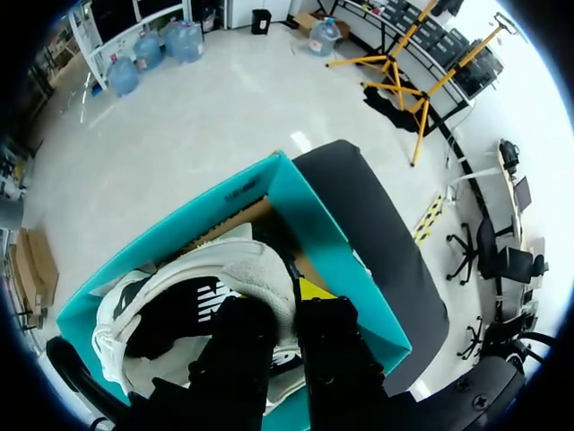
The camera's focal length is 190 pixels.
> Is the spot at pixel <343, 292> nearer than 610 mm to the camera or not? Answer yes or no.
Yes
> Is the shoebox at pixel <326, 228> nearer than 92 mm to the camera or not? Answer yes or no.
No
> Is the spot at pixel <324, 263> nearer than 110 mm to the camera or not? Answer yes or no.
No
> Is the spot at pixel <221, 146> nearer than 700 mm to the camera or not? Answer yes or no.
No
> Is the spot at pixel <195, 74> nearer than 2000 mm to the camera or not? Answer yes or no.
Yes
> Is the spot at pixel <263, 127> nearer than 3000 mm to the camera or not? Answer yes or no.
Yes
